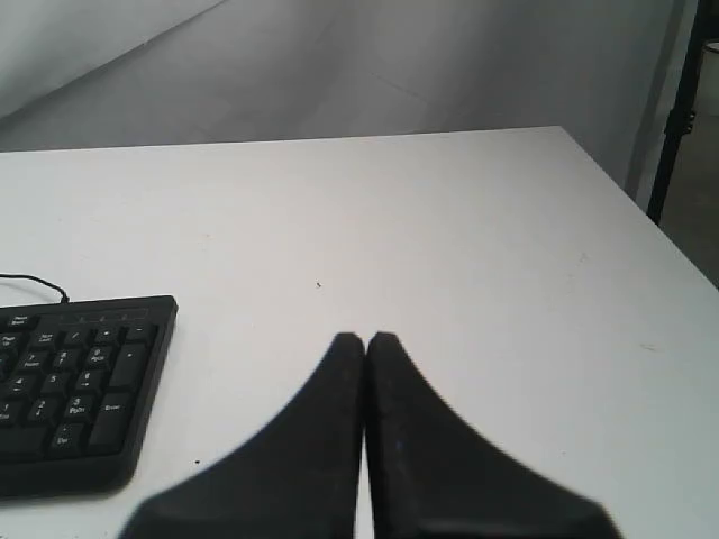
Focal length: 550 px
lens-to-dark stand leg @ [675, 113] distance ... 0.906 m
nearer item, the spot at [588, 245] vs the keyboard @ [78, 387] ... The keyboard @ [78, 387]
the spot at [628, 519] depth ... 0.277 m
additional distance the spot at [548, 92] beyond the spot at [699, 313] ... 0.510 m
